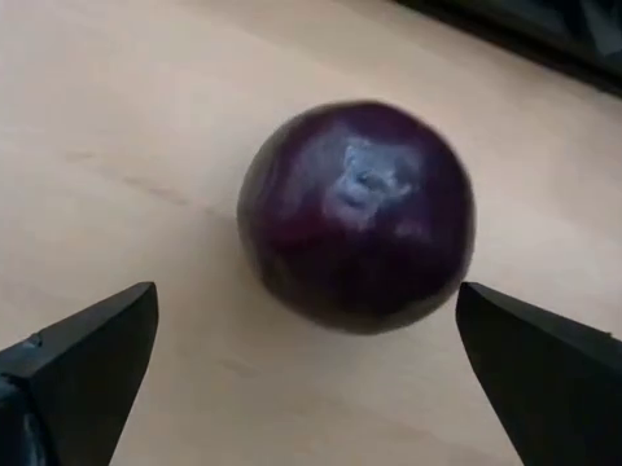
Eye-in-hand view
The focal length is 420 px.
Find which of the surface at x=599, y=55 and the surface at x=465, y=219 lies farther from the camera. -> surface at x=599, y=55
Which is further off, the surface at x=503, y=240 or the surface at x=415, y=198? -> surface at x=503, y=240
Calculate the distance from the surface at x=465, y=219 to the surface at x=312, y=51. Use inches. Leave out the unit. -> 3.4
Along the viewing direction, how far away is the surface at x=493, y=335 (inches)? Leave out the unit. -> 3.9
nearer the camera? the surface at x=312, y=51 or the surface at x=362, y=114 -> surface at x=362, y=114
Quick check: how far is the surface at x=599, y=55 from the surface at x=415, y=198 (inches)? Leave out the unit. -> 3.8
Calculate the distance from the surface at x=493, y=335 to the surface at x=362, y=114. Use inches. Leave out the unit. -> 2.4
